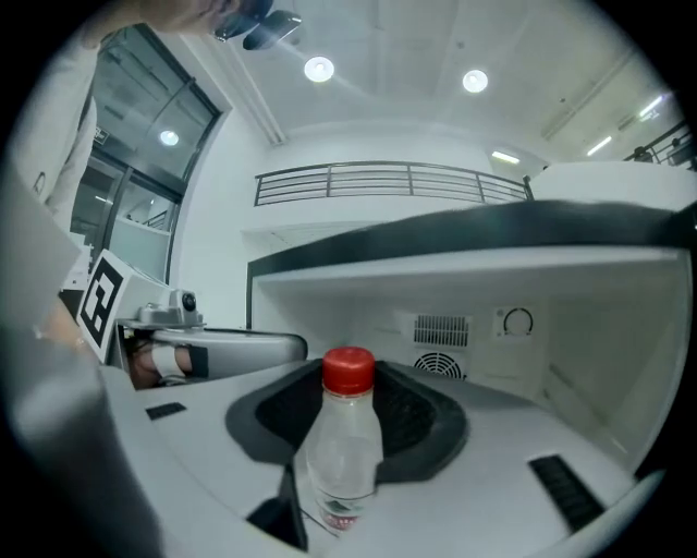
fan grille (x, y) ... column 441, row 366
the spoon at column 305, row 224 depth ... Not in view
